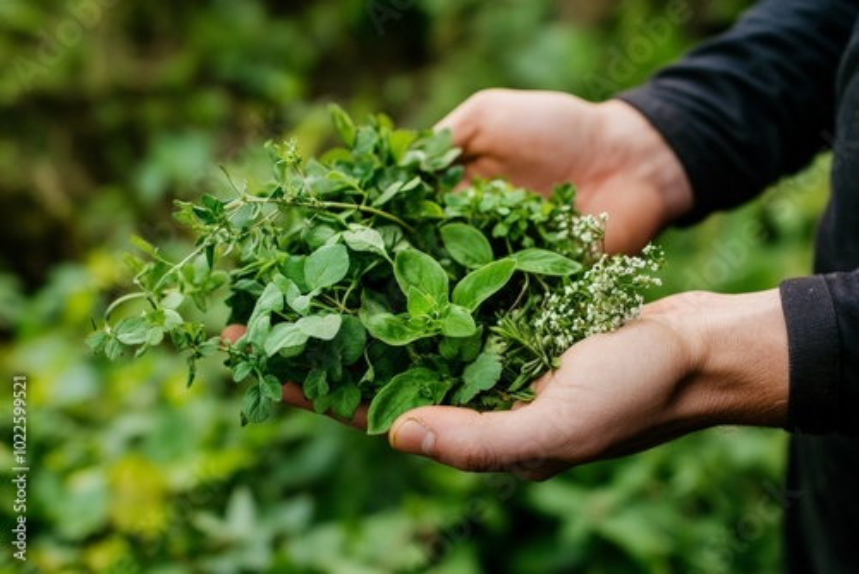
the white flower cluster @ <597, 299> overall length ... 60 mm
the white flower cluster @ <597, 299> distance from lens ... 561 mm
